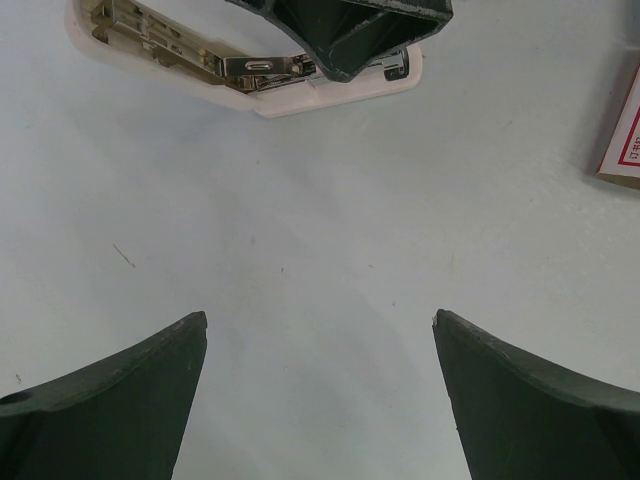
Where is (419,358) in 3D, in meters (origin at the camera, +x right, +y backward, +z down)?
(0.055, -0.222, 0.066)

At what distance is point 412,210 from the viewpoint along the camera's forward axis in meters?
0.225

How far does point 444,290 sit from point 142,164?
224 millimetres

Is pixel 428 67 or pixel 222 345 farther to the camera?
pixel 222 345

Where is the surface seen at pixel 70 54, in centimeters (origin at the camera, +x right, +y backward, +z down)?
(-19.8, -30.3, -14.8)

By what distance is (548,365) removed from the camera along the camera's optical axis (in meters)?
0.092

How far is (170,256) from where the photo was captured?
27.1 cm

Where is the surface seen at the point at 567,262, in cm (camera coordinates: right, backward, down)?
(12.7, -20.2, 1.0)

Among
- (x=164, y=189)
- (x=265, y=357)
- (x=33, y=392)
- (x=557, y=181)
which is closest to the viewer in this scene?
(x=33, y=392)

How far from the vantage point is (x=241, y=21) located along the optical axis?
26.0 cm

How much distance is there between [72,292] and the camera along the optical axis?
0.296 metres

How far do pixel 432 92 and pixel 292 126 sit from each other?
87 millimetres

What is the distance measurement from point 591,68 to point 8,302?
1.424 feet

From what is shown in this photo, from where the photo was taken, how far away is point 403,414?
0.733 ft

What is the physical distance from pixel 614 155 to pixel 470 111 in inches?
2.88

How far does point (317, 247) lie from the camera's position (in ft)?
0.791

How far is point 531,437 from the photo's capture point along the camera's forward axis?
0.080 m

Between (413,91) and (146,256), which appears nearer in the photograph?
(413,91)

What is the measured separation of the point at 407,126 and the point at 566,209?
9.6cm

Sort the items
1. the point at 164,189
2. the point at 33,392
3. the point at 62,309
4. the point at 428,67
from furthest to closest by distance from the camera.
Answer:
the point at 62,309, the point at 164,189, the point at 428,67, the point at 33,392

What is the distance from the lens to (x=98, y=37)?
161mm

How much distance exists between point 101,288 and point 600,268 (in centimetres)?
32.0

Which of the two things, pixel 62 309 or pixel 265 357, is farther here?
pixel 62 309
